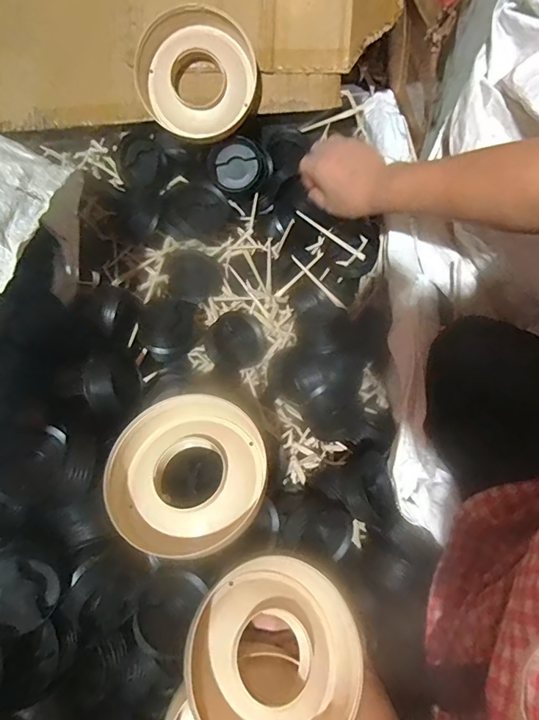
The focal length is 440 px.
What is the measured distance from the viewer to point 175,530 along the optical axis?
1.405 ft

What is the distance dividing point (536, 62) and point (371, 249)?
0.865ft

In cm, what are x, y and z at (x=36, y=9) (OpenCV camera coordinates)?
(-31.8, -47.8, 60.3)

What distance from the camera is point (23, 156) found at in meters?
0.435

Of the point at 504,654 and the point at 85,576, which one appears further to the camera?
the point at 85,576

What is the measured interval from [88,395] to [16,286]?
14.3cm

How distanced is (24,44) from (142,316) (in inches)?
16.64

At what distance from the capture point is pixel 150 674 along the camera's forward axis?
440 mm

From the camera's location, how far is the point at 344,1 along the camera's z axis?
58.6cm

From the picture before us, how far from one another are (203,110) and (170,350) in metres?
0.339

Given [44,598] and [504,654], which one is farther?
[44,598]

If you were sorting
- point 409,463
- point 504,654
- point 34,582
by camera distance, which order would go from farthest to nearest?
point 409,463
point 34,582
point 504,654

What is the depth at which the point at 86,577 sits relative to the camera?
425 mm

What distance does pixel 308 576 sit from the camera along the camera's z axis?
17.96 inches

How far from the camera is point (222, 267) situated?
0.647m

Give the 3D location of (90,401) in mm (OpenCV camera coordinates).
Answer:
(-190, 44, 468)

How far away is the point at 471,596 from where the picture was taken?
1.417 feet

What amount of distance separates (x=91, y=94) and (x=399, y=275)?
1.653 ft

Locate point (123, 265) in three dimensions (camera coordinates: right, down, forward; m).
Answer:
(-0.210, -0.135, 0.633)

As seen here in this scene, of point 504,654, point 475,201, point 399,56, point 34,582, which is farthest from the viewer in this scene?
point 399,56

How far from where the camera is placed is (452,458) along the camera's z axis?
50.9 centimetres

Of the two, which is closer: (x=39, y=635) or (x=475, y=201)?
(x=475, y=201)

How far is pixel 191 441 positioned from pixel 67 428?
0.401 ft
